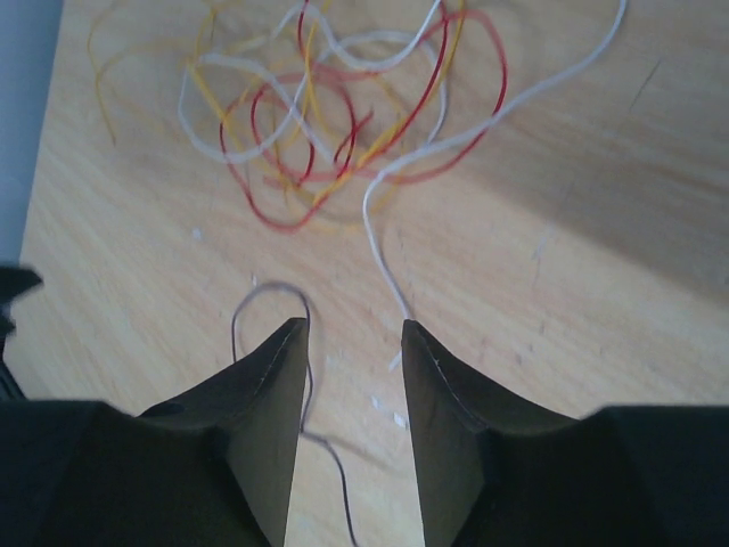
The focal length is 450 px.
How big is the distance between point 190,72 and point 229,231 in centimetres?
12.4

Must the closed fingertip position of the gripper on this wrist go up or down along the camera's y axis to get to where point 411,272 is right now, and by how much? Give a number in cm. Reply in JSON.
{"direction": "up", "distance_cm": 2.0}

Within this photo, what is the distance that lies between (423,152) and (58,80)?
431mm

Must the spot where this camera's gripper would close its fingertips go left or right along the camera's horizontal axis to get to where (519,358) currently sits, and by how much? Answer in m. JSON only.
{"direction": "right", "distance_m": 0.074}

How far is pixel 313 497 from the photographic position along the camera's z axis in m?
0.273

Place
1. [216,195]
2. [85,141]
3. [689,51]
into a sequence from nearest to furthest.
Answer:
[689,51], [216,195], [85,141]

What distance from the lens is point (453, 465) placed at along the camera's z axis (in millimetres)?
70

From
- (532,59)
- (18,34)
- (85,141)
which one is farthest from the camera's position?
(18,34)

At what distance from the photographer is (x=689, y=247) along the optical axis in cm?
16.3

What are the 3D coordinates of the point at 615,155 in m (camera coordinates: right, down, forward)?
(0.098, -0.048, 0.175)

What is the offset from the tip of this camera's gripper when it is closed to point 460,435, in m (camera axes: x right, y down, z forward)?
(0.019, 0.005, -0.084)

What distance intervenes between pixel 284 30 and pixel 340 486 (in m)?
0.275

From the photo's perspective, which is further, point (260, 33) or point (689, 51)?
point (260, 33)

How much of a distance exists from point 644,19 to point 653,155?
51 mm

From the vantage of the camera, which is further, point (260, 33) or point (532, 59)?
point (260, 33)

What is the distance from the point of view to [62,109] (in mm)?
448

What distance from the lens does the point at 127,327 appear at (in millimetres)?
391

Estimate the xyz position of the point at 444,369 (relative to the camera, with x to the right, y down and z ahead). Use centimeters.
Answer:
(1.7, 2.1, 9.8)

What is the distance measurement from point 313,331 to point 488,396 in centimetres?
19.1

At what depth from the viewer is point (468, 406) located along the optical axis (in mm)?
78

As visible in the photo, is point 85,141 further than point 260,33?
Yes

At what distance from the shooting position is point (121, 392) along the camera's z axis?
0.402 m

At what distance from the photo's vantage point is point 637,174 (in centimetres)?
17.1

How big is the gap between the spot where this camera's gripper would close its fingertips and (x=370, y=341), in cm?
9.8

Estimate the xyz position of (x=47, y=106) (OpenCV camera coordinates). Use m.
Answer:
(-0.337, -0.179, 0.467)

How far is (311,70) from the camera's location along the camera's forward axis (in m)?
0.260

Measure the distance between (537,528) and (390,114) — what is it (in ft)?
0.706
